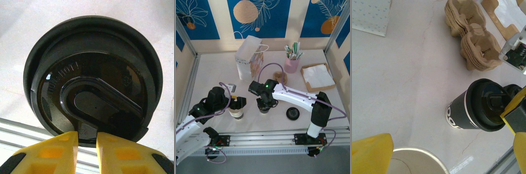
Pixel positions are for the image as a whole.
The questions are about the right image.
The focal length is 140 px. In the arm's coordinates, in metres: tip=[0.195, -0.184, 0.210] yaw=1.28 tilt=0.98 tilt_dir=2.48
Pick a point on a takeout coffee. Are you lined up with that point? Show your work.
Takeout coffee: at (474, 109)
Where the gripper would land, going straight down: (400, 148)
Error right in the picture ≈ 0.081 m
Error up in the picture ≈ 0.053 m
Picture right, in the arm's axes = (cos(yaw), sin(yaw)) = (cos(1.28), sin(1.28)) = (0.287, 0.958)
Picture up, in the arm's axes = (-sin(yaw), cos(yaw)) = (-0.958, 0.287)
Move = error right × picture right + error up × picture up = 0.081 × (0.287, 0.958) + 0.053 × (-0.958, 0.287) = (-0.028, 0.093) m
Target = tip + move = (0.195, -0.184) + (-0.028, 0.093) = (0.167, -0.091) m
Length of the move = √((-0.028)² + 0.093²) = 0.097 m
Lined up (within 0.02 m)? 0.097 ≥ 0.02, so no
